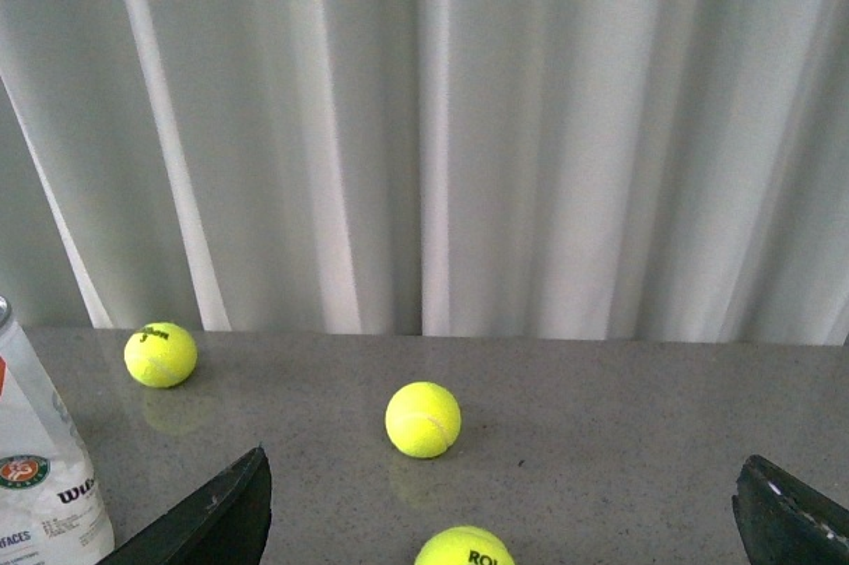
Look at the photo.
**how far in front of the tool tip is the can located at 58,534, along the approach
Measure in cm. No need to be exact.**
16 cm

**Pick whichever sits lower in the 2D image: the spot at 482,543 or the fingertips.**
the spot at 482,543

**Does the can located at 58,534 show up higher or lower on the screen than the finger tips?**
lower

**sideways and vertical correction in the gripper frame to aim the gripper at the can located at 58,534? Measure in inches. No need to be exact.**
10 in to the left; 8 in down

